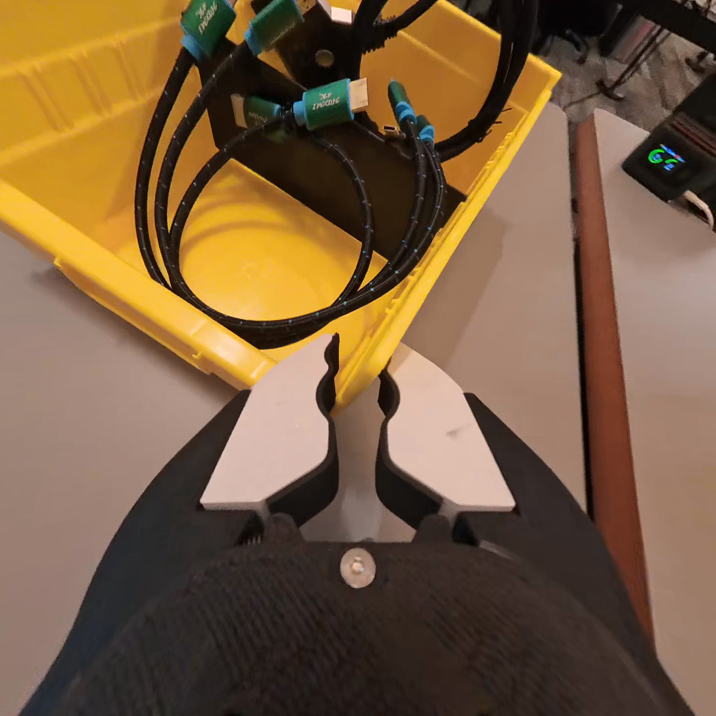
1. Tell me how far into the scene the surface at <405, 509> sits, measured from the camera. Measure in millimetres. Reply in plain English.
The surface at <405, 509> lies at roughly 73 millimetres from the camera.
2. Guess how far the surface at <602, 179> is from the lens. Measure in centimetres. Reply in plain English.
Measured from the camera, the surface at <602, 179> is 34.8 centimetres away.
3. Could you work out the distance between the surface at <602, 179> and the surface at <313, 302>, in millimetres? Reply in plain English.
The real-world distance between the surface at <602, 179> and the surface at <313, 302> is approximately 381 millimetres.
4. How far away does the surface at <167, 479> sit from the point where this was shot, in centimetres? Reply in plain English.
In camera coordinates, the surface at <167, 479> has a depth of 6.8 centimetres.
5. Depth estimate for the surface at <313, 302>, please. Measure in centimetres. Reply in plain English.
In camera coordinates, the surface at <313, 302> has a depth of 21.1 centimetres.
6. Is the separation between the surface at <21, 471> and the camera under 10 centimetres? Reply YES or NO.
NO
